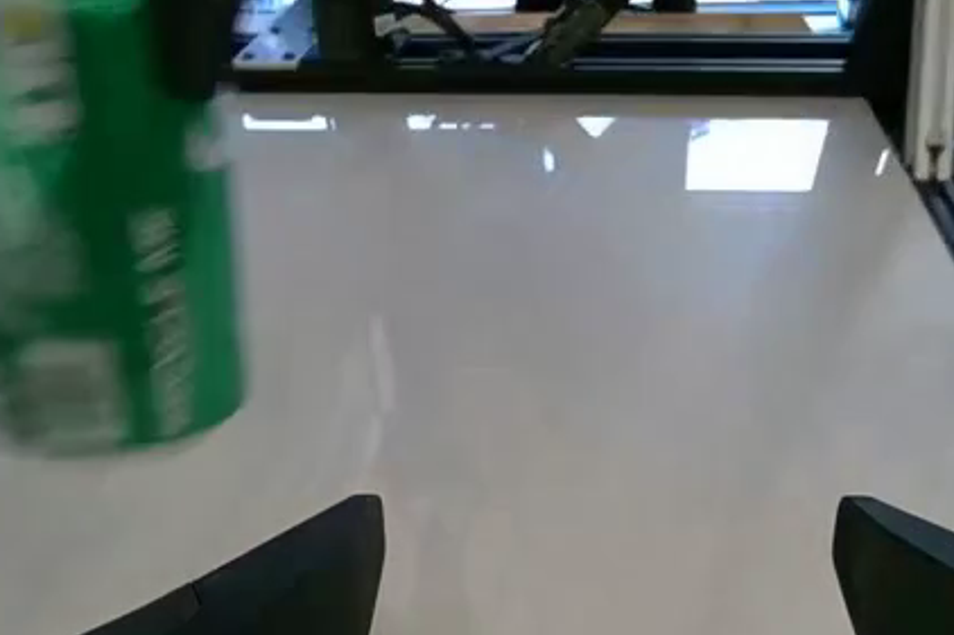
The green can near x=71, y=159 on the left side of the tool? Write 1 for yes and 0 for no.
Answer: 1
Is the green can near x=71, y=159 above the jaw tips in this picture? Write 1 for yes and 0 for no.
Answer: 1.
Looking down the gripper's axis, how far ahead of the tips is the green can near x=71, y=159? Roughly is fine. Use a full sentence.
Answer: Moving straight along its axis, the tool tip reaches the level of the green can near x=71, y=159 after 0.06 metres.
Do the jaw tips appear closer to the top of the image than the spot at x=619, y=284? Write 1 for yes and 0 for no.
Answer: 0.
